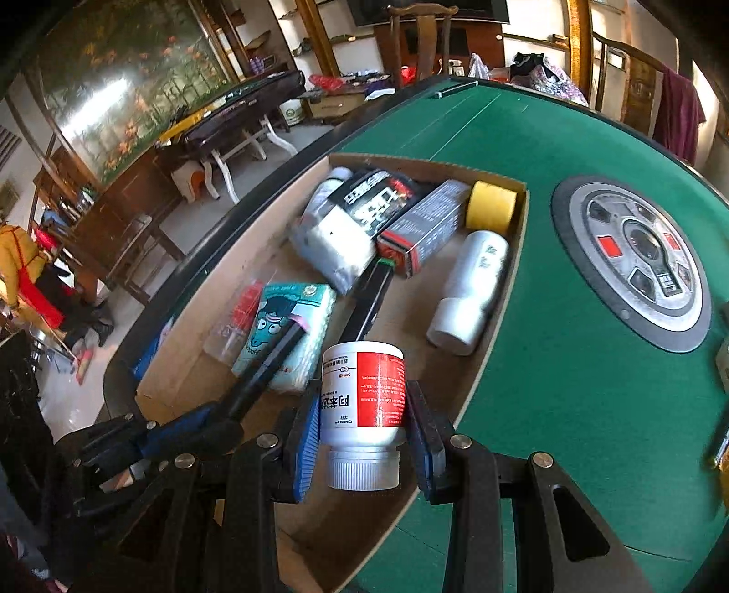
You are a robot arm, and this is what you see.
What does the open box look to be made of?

Brown cardboard

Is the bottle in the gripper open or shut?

The bottle is shut, with its white cap on.

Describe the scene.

A black gripper holds a small white and red bottle over a shallow tray of assorted small items. The tray sits on a green-topped table with a round silver panel in it. Wooden chairs, other furniture and a large picture are in the cluttered room behind.

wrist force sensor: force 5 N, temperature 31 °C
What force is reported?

5 N

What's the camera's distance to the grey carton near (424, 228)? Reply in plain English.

Roughly 18.2 centimeters.

